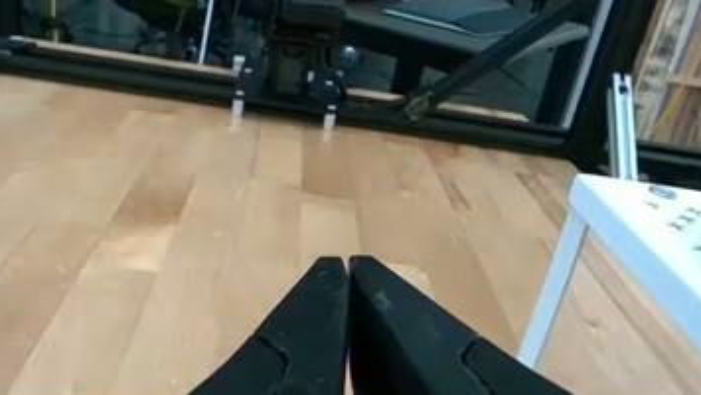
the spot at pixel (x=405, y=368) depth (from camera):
7.2 cm
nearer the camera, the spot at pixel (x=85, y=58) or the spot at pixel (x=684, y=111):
The spot at pixel (x=85, y=58)
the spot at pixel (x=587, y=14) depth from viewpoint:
78.0 cm
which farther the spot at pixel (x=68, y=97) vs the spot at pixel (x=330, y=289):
The spot at pixel (x=68, y=97)
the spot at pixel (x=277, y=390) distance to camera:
6.2 cm
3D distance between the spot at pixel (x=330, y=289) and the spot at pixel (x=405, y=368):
2.1 cm
